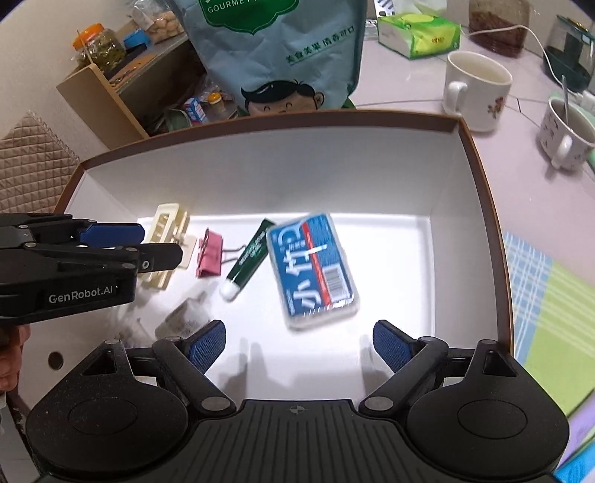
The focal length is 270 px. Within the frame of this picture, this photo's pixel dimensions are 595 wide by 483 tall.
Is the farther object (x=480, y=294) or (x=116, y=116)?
(x=116, y=116)

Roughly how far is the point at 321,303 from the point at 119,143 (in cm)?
91.3

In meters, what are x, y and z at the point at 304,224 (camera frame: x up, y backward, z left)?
(0.026, -0.224, -0.006)

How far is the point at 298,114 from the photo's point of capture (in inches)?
6.23

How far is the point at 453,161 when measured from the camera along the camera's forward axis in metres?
0.151

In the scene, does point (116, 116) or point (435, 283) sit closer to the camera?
point (435, 283)

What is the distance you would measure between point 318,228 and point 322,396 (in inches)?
5.25

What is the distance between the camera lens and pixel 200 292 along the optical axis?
0.255 metres

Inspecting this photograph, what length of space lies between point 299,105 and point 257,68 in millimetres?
50

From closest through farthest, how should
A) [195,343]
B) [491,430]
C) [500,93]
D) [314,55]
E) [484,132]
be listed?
[491,430] < [195,343] < [314,55] < [500,93] < [484,132]

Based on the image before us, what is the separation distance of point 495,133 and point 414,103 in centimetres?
11.8

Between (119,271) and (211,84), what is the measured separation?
99.0 centimetres

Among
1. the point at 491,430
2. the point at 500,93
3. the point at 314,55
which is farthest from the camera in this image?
the point at 500,93

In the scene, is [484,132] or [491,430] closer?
[491,430]

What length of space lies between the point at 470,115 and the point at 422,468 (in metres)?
0.347

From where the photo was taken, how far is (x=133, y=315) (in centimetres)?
25.9

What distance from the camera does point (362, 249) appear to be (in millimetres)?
238

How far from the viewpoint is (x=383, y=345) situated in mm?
124

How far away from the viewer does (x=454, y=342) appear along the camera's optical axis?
5.89 inches

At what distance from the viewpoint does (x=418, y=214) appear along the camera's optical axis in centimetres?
23.5

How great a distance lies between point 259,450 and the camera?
41mm

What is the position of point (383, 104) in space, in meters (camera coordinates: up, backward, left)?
(0.204, -0.320, -0.117)

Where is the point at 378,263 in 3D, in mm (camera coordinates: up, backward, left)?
(-6, -229, -69)
